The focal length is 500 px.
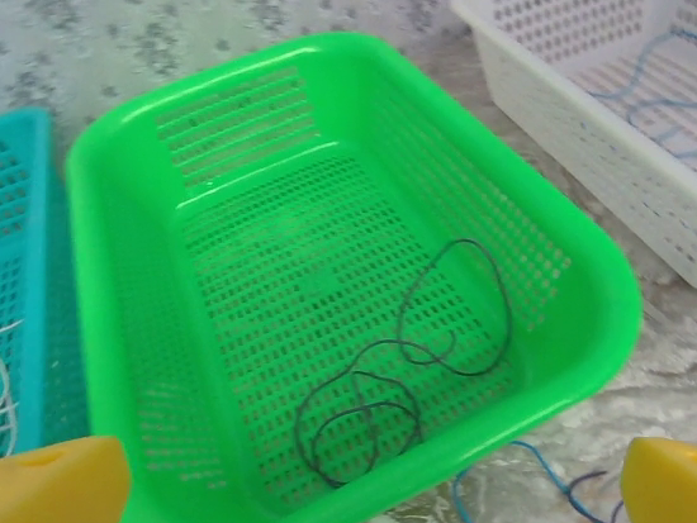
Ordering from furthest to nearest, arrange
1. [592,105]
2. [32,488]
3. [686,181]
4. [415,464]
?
1. [592,105]
2. [686,181]
3. [415,464]
4. [32,488]

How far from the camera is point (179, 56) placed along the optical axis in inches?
19.11

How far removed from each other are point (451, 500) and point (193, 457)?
0.474 ft

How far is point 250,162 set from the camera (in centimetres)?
47.1

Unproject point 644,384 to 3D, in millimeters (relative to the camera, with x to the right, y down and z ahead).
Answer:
(180, 75, 291)

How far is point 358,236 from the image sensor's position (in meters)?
0.402

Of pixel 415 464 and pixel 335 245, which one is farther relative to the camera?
pixel 335 245

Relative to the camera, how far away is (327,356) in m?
0.337

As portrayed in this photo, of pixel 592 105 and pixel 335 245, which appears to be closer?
pixel 592 105

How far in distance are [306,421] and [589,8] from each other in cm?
46.1

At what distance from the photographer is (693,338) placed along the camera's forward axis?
0.996 ft

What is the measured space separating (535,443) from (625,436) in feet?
0.167

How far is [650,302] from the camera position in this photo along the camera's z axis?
0.325m

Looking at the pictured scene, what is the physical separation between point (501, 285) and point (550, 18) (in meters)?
0.300

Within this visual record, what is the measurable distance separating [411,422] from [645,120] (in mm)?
341

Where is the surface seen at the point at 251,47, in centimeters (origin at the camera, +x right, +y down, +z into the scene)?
(-9.8, -21.6, 51.2)

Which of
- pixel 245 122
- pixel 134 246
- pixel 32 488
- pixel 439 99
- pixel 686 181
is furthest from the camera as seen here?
pixel 245 122

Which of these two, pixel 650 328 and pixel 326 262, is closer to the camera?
pixel 650 328

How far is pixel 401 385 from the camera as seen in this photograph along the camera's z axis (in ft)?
1.024

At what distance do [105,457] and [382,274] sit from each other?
0.966ft

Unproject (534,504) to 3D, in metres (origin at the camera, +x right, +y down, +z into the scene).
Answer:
(0.101, 0.132, 0.261)

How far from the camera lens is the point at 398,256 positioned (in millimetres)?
383

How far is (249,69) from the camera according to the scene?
0.427 m
